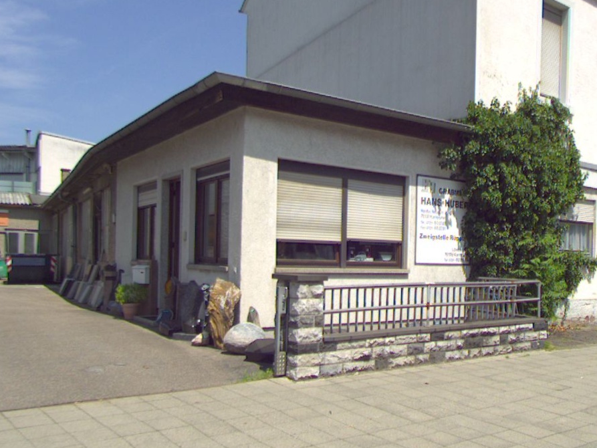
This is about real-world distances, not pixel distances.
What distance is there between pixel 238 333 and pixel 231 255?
1.35 metres

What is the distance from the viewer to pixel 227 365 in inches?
313

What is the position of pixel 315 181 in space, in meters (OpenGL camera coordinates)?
(0.27, 0.62, -10.09)

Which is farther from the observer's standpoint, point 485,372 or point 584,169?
point 584,169

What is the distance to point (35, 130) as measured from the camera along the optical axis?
37721mm

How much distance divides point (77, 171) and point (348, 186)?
412 inches

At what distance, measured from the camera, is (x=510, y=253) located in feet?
39.9

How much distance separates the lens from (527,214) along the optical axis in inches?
480

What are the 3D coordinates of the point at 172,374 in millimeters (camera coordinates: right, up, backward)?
(-1370, -1585, -7309)

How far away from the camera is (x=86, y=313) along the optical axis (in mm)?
13281

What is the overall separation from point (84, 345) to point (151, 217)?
15.3 feet

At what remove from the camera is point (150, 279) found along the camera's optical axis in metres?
12.3

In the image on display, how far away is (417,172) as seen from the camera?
11.2 metres

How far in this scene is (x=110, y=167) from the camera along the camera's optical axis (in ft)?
52.6

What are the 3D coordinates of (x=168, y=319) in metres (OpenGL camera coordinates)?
(-2.01, -1.44, -10.48)

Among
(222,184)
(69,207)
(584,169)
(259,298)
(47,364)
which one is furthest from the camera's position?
(69,207)

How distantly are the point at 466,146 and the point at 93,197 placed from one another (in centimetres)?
1185

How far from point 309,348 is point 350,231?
138 inches

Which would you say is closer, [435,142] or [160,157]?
[435,142]

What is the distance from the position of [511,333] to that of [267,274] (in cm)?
372

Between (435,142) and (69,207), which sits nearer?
(435,142)

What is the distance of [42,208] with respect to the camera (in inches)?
1328

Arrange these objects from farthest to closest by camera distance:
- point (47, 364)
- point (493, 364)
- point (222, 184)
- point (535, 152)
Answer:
1. point (535, 152)
2. point (222, 184)
3. point (493, 364)
4. point (47, 364)
